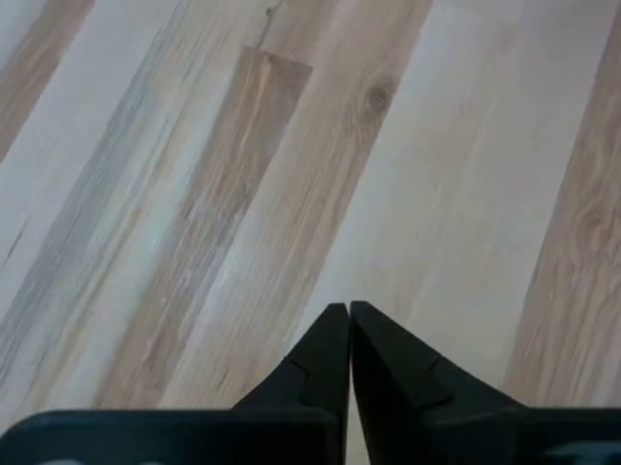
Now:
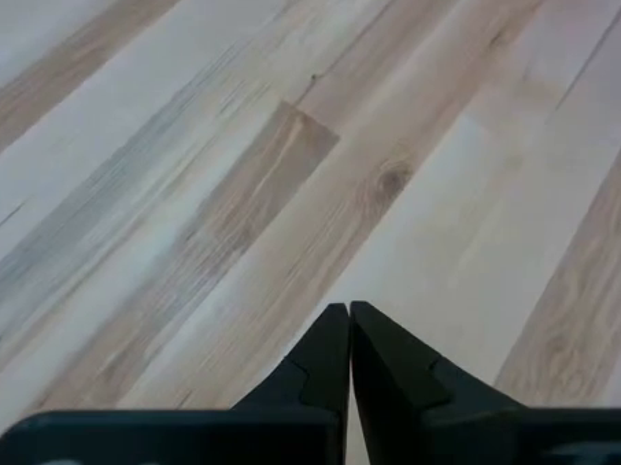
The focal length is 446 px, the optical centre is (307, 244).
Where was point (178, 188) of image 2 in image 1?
[165, 168]
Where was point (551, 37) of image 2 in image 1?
out of view
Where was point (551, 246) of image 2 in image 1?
[567, 116]
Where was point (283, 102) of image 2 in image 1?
[244, 47]
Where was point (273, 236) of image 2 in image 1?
[270, 189]
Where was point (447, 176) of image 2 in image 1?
[436, 74]
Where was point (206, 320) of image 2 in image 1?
[227, 289]
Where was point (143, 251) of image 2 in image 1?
[148, 239]
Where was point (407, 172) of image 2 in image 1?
[392, 83]
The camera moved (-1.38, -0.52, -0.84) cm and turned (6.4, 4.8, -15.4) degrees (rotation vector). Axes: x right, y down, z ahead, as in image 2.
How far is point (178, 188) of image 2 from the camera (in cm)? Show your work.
Same point in image 1: (165, 168)
Lens distortion: small
Corrected for the turn = (165, 168) rotated by (-6.4, -4.8, 15.4) degrees = (145, 176)
Disparity in x = 145 − 178 = -33 px
Pixels from centre = 145 − 307 = -162 px
Depth = (focal length × move right − pixels from centre × move ahead) ÷ disparity = (446 × (-1.38) − (-162) × (-0.84)) ÷ (-33) = (-615.48 − 136.08) ÷ (-33) = -751.56 ÷ (-33) = 22.8 cm
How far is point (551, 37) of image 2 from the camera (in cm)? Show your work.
Same point in image 1: out of view, so can't triangulate
Depth ≈ 27.9 cm
